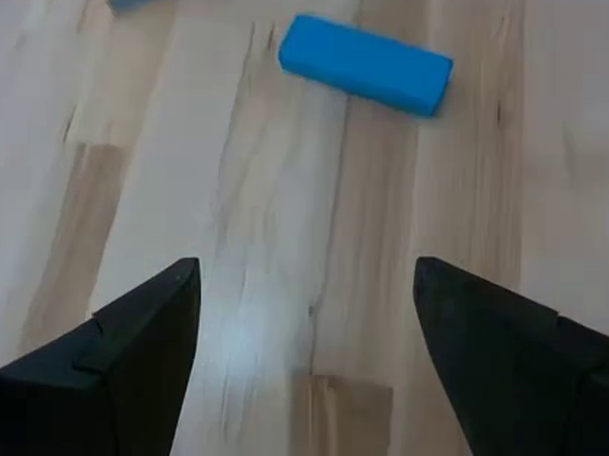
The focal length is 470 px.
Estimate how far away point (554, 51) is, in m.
0.213
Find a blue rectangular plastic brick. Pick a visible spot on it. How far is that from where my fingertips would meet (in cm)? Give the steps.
Where the fingertips would meet: at (306, 281), depth ≈ 11.0 cm
Blue rectangular plastic brick: at (385, 71), depth ≈ 20.5 cm
Forward = object depth − fingertip depth = 20.5 − 11.0 = 9.5 cm
Right of the fingertips ≈ 4.3 cm
Down from the fingertips ≈ -7.5 cm
Distance = √(forward² + right² + down²) = √(9.5² + 4.3² + (-7.5)²) = 12.8 cm
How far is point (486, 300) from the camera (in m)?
0.081
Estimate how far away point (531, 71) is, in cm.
21.1
